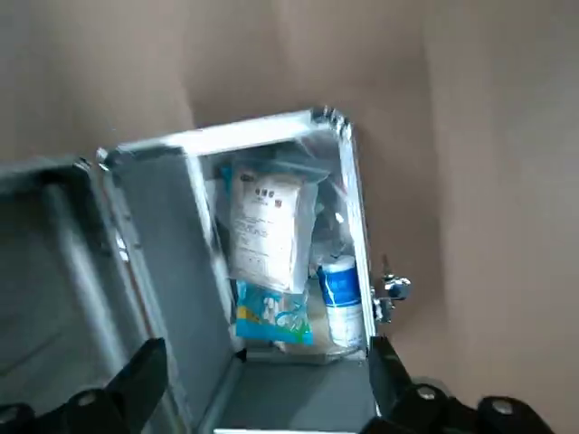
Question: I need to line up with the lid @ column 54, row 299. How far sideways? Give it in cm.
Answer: Maybe 14.0 centimetres to the left.

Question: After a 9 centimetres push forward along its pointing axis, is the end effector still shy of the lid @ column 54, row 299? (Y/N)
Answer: N

